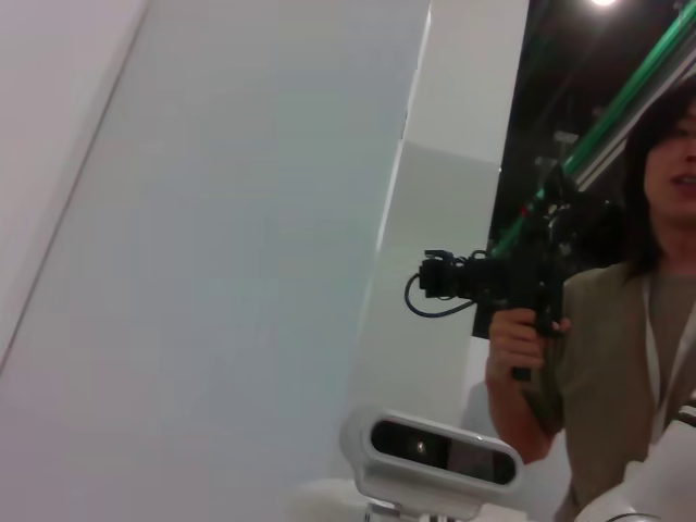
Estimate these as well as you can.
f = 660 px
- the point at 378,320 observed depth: 2.10 m.
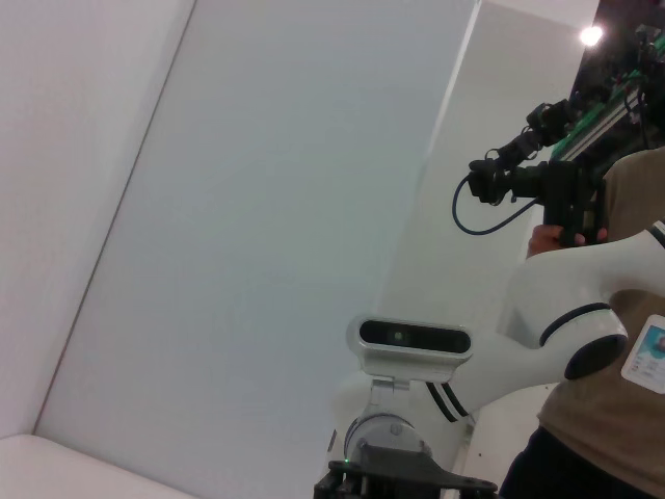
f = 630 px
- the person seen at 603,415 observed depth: 0.76 m.
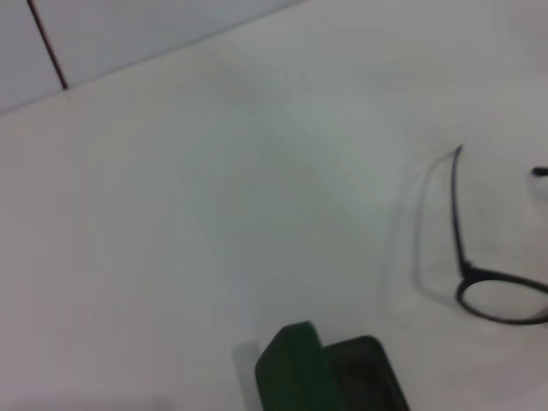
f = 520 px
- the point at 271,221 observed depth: 0.45 m.
